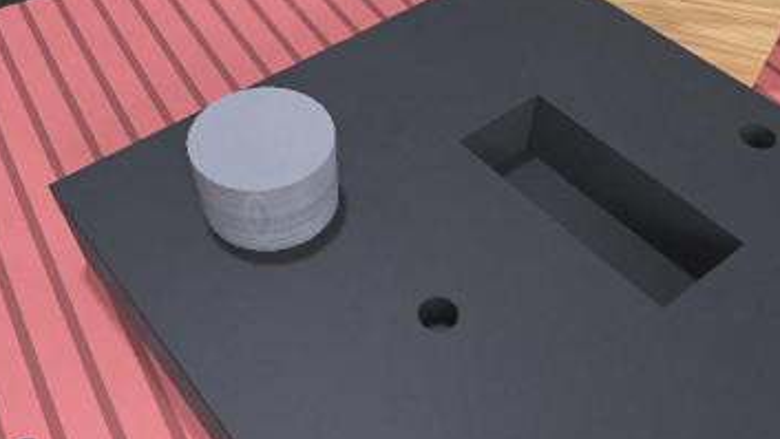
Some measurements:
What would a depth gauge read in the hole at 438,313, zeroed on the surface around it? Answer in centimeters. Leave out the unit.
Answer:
0.9
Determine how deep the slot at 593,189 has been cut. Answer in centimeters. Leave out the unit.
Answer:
2.1
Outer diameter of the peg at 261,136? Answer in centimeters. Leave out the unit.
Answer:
3.4
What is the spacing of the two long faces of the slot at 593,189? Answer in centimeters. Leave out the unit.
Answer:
3.0
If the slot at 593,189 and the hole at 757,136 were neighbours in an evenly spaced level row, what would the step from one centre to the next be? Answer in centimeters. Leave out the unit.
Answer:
5.0
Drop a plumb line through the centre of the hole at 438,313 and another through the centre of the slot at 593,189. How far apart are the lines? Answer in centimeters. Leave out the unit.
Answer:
5.5
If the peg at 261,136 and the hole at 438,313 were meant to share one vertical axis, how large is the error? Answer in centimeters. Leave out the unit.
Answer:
5.3
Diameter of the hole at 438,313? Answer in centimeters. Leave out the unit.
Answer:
0.9
